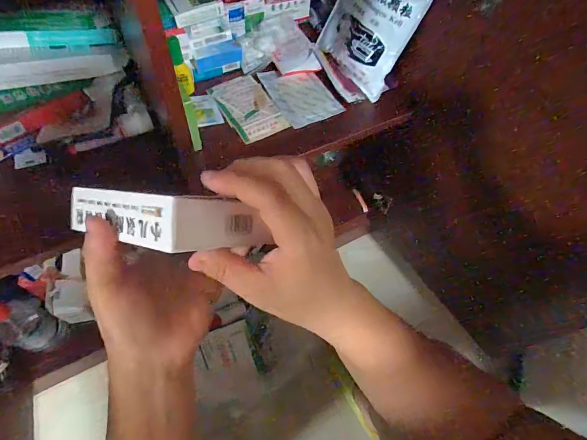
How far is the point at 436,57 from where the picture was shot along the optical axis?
1.764ft

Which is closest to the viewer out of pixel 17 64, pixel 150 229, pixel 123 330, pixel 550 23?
pixel 150 229

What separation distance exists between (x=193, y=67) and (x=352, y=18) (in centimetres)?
27.4

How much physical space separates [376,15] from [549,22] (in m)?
0.266

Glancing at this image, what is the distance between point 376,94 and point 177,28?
335 mm

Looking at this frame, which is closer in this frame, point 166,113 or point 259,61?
point 166,113

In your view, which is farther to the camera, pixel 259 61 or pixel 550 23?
pixel 259 61

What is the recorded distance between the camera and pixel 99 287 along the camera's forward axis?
237 mm

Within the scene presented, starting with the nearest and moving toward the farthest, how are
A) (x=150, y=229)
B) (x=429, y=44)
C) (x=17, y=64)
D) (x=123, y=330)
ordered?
(x=150, y=229), (x=123, y=330), (x=17, y=64), (x=429, y=44)

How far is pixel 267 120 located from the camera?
0.587 meters

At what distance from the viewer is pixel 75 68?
1.656 feet

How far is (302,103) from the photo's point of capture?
609 mm

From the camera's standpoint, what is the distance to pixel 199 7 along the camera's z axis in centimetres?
54.7

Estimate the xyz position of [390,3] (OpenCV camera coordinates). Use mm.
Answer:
(145, -326, 549)

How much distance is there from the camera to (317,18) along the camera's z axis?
71.2cm

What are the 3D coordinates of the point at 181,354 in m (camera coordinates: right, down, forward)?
(-0.079, 0.094, 0.257)

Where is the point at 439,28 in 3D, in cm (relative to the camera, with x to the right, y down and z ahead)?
(20.7, -27.3, 51.9)

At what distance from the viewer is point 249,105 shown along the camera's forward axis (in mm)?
598

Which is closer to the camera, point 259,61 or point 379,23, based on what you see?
point 379,23

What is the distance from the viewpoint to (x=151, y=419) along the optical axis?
0.242 meters

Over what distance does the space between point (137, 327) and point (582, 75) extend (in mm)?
444

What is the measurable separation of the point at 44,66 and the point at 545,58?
60.9 centimetres

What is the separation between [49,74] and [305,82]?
1.243ft
